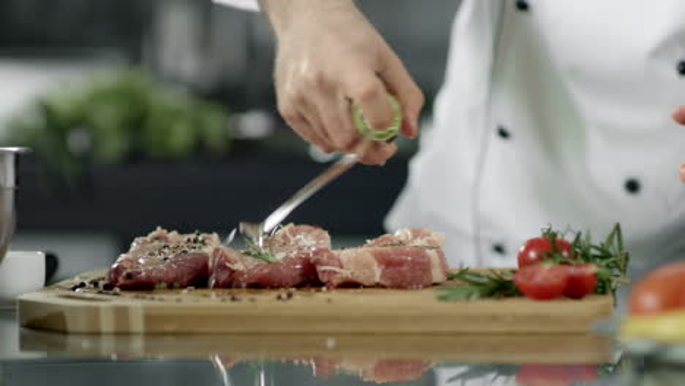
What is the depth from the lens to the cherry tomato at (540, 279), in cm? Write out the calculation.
Opposite edges: (513, 280), (568, 280)
Real size parallel to the image plane ≈ 3.8 cm
Size in pixels = 568 - 513 = 55 px
Focal length ≈ 1660 px
Distance = focal length * real size / size in pixels = 1660 * 3.8 / 55 = 114.7 cm
